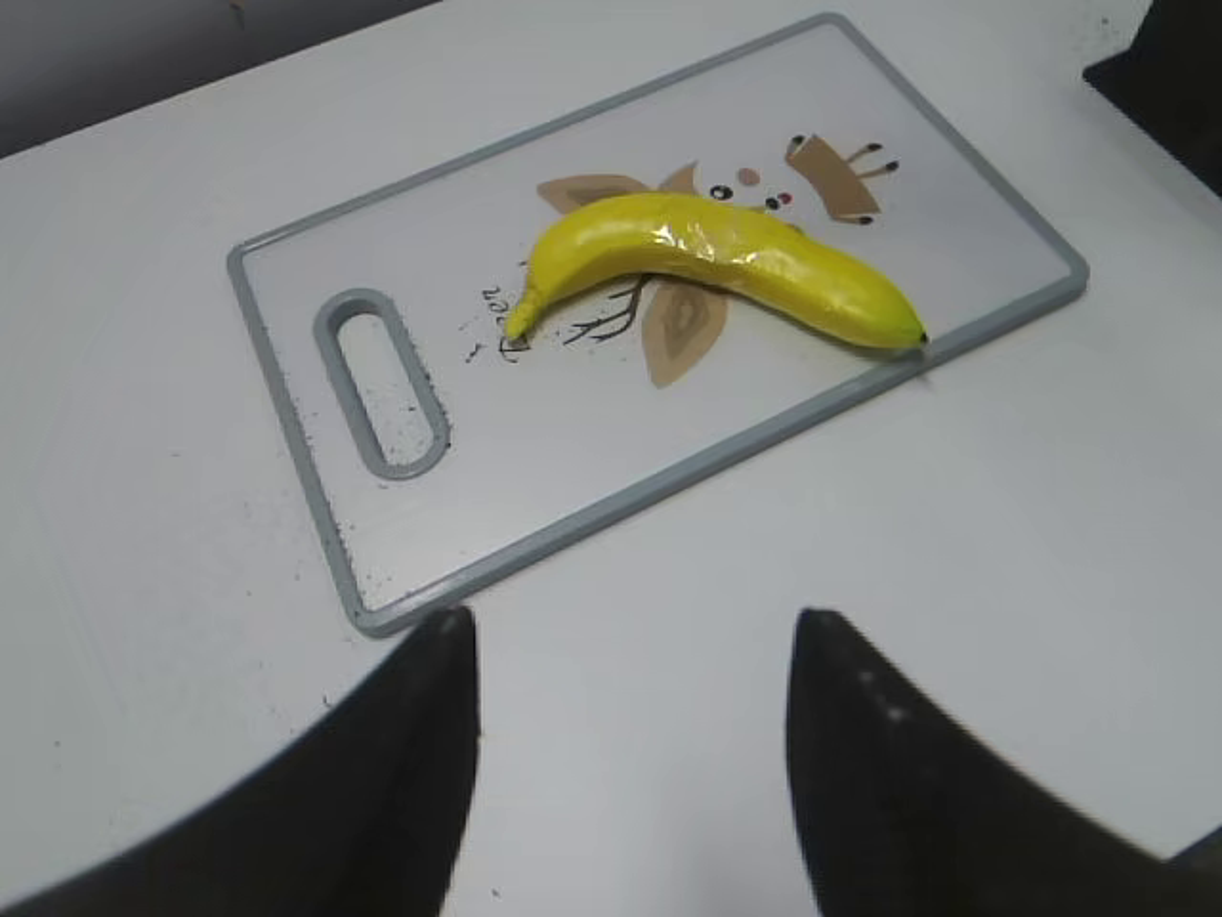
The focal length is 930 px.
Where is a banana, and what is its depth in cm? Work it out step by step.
Pixel: (701, 239)
Endpoints: (527, 264), (880, 273)
Apparent span = sqrt((880 - 527)^2 + (273 - 264)^2) = 353 px
Real span: about 15.3 cm
Depth = focal length * real span / apparent span = 930 * 15.3 / 353 = 40.3 cm
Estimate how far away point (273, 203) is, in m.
0.49
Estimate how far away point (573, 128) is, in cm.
49.1
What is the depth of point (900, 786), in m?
0.08
